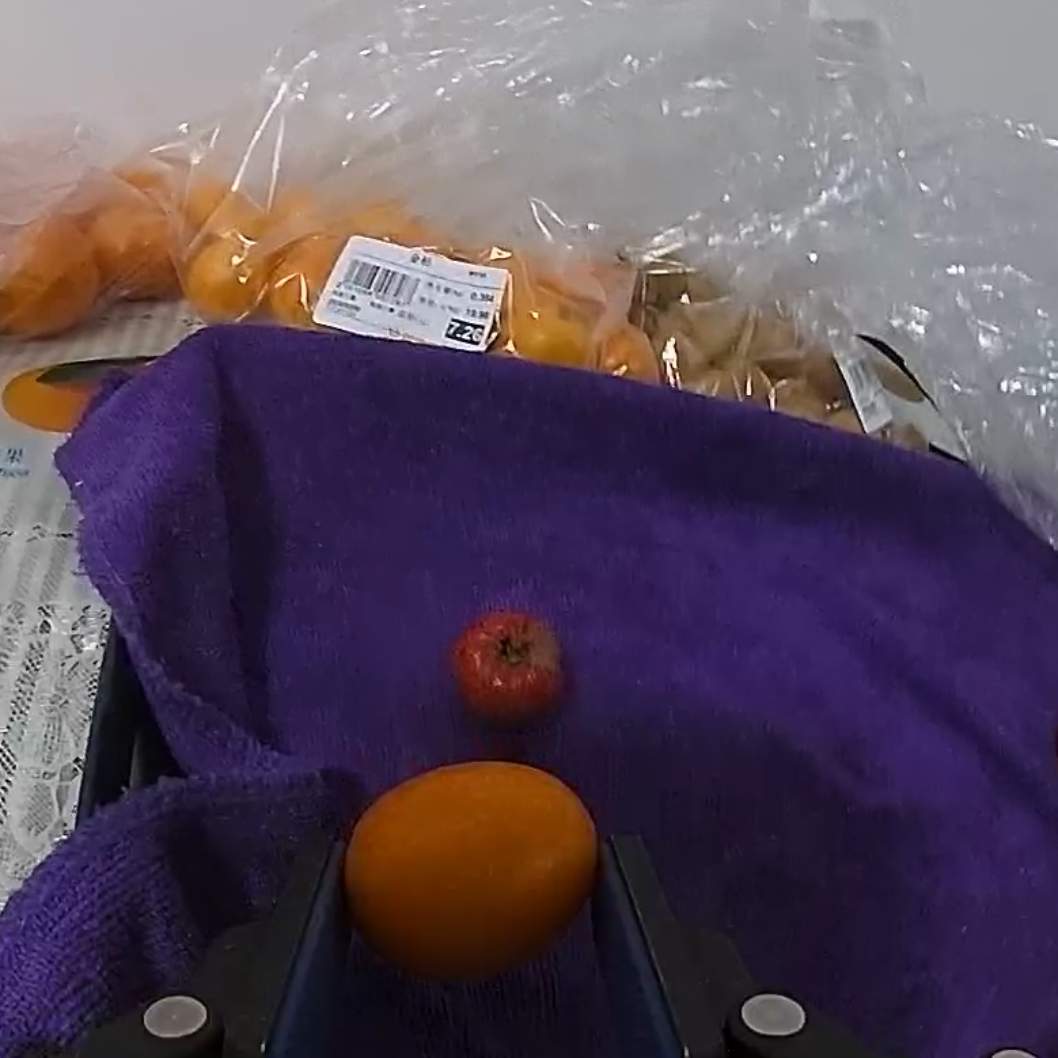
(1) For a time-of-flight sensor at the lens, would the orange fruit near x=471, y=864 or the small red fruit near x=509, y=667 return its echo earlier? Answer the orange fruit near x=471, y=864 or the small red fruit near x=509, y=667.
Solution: The orange fruit.
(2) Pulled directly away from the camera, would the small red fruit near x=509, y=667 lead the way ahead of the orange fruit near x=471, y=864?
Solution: Yes.
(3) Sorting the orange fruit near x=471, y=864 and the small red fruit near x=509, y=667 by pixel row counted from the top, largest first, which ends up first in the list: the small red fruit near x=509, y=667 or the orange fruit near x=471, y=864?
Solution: The orange fruit.
